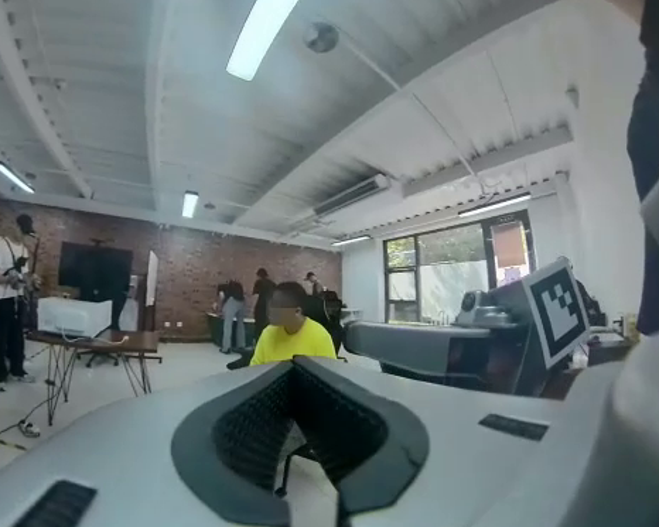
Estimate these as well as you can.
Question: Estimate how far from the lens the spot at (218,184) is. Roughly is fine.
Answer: ~308 cm.

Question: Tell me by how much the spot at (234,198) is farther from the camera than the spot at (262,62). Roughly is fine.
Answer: ~242 cm.

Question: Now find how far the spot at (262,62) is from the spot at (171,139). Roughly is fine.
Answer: ~151 cm.

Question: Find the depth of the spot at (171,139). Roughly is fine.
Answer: ~187 cm.

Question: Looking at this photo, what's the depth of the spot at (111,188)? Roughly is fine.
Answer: ~254 cm.

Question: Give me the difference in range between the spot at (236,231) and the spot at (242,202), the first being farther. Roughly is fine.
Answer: ~80 cm.

